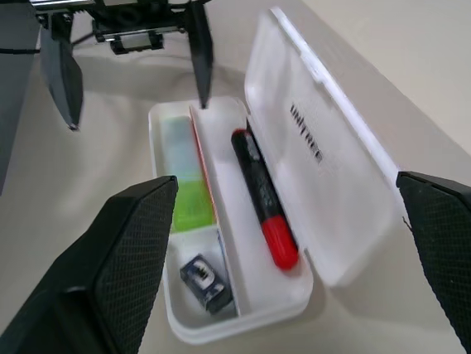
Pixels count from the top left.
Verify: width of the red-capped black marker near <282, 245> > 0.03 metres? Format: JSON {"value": false}
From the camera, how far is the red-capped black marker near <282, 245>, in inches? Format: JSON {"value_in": 8.1}
